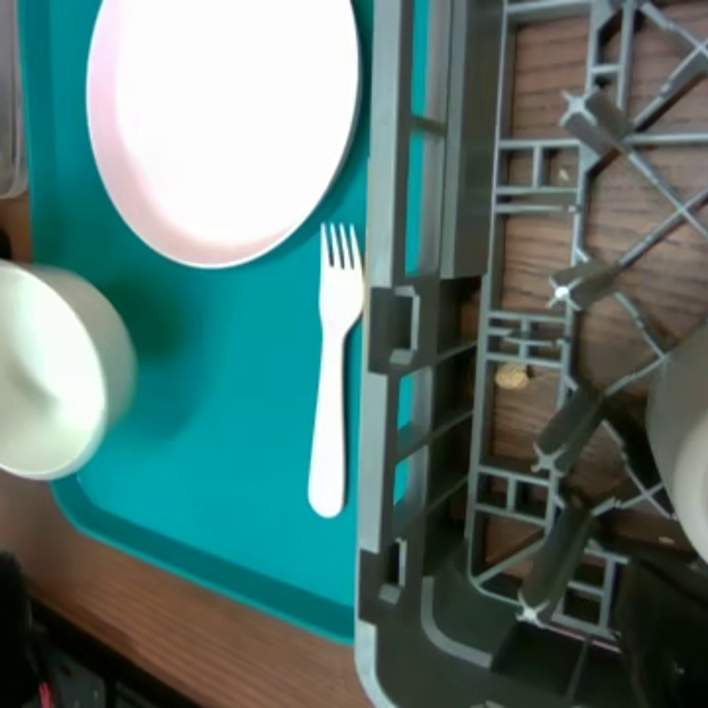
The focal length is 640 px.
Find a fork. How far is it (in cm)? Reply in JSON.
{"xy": [339, 244], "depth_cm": 32.3}
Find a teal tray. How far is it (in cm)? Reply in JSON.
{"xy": [185, 494], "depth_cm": 42.1}
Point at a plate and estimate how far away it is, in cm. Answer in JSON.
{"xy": [221, 77], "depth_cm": 34.7}
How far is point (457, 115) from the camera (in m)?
0.228
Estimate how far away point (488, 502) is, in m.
0.294
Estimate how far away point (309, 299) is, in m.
0.343
